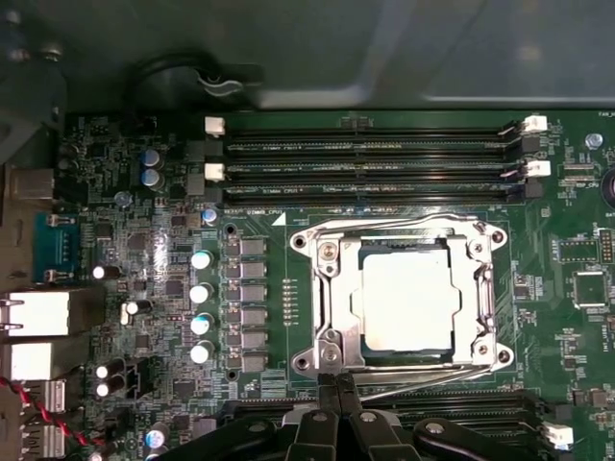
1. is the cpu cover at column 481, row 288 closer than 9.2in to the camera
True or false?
True.
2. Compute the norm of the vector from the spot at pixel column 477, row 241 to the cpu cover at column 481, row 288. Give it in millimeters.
Roughly 22mm.
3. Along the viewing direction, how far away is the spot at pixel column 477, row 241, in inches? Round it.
Roughly 7in.
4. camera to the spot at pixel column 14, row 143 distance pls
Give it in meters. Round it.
Roughly 0.13m.
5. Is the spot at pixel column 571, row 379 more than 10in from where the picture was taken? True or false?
False.
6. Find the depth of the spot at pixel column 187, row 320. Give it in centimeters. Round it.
Roughly 17cm.
